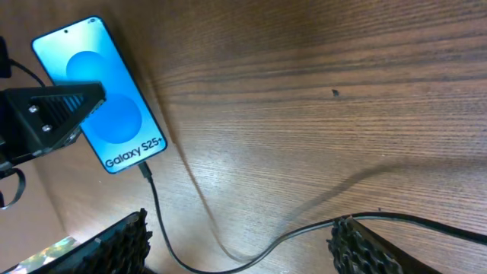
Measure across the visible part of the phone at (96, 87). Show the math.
Physical size ≈ 16.1 cm
Opposite edges: (64, 27), (136, 163)
Size in pixels = sqrt((136 - 64)^2 + (163 - 27)^2) = 154 px
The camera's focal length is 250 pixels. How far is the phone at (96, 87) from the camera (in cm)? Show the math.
Depth = focal length * physical size / size in pixels = 250 * 16.1 / 154 = 26.1 cm
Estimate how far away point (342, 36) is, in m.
0.151
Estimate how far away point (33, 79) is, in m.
0.520
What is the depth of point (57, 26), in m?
0.373
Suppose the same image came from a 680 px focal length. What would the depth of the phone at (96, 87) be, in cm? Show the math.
Depth = focal length * physical size / size in pixels = 680 * 16.1 / 154 = 71.1 cm
